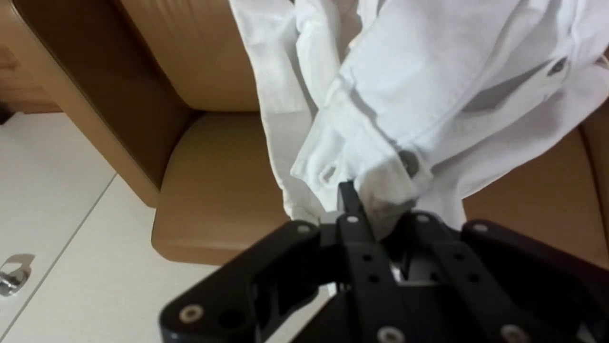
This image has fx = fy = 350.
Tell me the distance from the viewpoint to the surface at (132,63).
Around 0.950 metres.
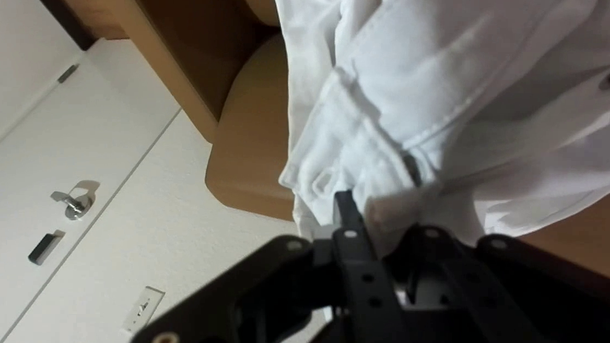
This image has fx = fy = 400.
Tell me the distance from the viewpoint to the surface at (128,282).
Around 1.040 metres.
